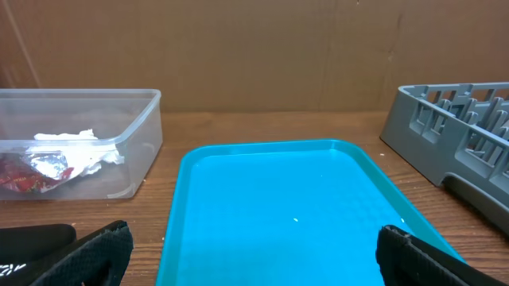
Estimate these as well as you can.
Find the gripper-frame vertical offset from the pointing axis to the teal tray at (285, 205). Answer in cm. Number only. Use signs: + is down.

15.3

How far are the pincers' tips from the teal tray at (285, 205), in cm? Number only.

25.7

